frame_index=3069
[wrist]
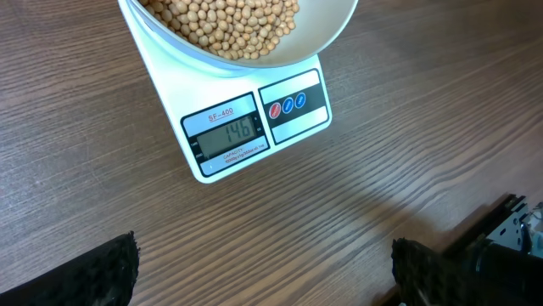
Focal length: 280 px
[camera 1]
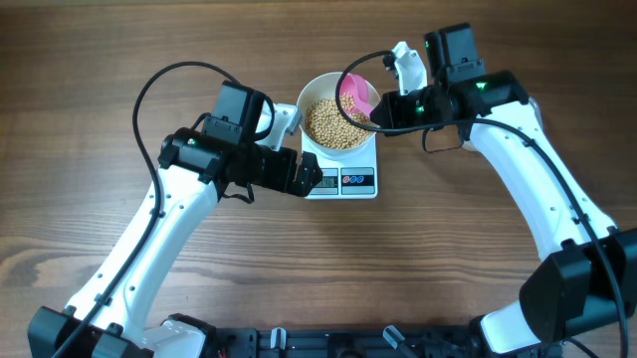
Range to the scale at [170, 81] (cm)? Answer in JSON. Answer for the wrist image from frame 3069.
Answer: {"estimate_cm": 21.3}
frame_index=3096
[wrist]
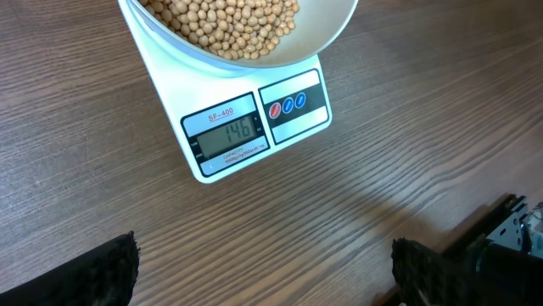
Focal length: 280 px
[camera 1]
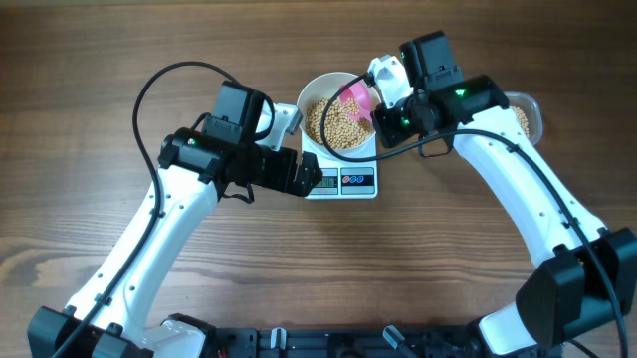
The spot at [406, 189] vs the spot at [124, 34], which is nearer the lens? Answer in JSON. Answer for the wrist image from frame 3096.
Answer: {"estimate": "spot at [124, 34]"}
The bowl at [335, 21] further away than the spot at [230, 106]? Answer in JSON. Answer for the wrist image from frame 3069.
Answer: {"estimate": false}
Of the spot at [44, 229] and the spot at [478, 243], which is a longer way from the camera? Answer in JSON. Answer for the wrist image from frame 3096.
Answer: {"estimate": "spot at [478, 243]"}
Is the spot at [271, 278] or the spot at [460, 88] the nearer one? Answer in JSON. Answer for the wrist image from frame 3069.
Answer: {"estimate": "spot at [271, 278]"}
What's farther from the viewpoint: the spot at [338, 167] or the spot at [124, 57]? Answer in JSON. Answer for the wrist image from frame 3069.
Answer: {"estimate": "spot at [338, 167]"}
